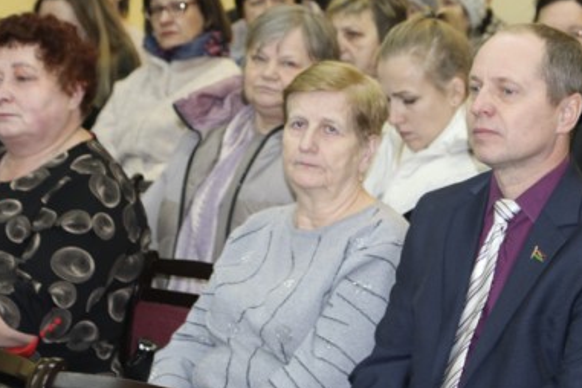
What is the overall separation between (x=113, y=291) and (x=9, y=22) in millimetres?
816

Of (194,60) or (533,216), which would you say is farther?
(194,60)

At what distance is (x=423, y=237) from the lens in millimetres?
3230

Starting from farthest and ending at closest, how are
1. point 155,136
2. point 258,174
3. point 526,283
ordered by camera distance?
point 155,136
point 258,174
point 526,283

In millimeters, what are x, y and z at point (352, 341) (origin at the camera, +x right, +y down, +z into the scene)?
(133, 321, 3315)

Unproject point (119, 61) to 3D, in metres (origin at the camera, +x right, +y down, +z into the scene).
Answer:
(-0.71, -0.55, 6.32)

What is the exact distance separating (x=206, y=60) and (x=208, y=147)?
113 cm

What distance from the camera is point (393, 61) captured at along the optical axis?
14.5ft

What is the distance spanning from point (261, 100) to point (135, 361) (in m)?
1.01

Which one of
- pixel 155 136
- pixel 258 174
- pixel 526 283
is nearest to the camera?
pixel 526 283

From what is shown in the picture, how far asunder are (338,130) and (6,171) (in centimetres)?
97

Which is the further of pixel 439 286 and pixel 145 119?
pixel 145 119

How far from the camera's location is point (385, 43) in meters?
4.52

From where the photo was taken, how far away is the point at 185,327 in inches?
142

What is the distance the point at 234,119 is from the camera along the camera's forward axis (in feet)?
15.4

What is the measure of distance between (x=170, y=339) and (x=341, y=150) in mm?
676

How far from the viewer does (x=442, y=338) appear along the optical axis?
3.10m

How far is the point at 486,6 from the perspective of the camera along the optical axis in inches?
285

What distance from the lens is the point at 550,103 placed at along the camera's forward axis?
10.5ft

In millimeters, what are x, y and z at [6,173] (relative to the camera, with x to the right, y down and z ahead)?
(-743, -55, 4012)

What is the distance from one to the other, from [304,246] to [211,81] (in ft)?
6.89

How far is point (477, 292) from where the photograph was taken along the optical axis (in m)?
3.11

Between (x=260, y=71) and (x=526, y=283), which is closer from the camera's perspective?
(x=526, y=283)
